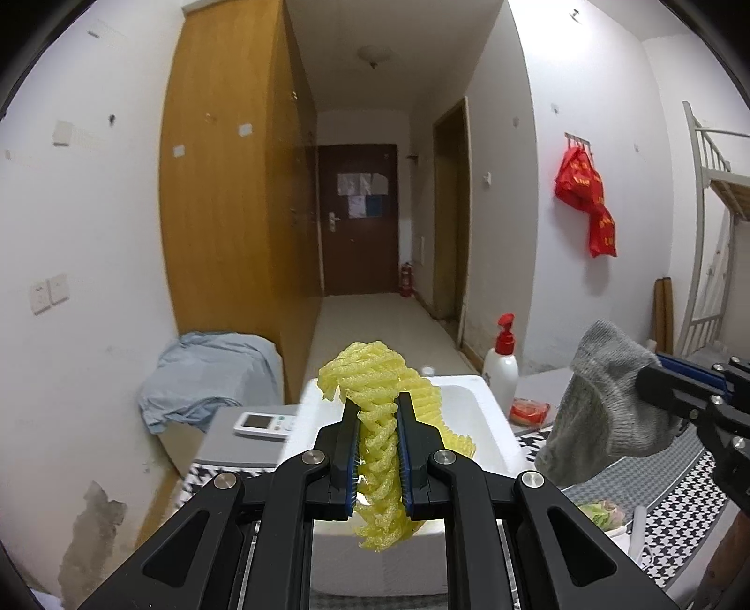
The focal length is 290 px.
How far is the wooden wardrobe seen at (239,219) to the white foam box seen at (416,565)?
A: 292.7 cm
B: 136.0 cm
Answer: B
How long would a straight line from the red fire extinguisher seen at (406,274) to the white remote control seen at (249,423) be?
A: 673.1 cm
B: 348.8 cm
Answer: B
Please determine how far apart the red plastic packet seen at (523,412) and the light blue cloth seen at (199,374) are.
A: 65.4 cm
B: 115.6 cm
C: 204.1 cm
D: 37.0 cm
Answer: B
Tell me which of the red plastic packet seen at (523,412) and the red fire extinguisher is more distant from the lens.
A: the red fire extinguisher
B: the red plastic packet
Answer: A
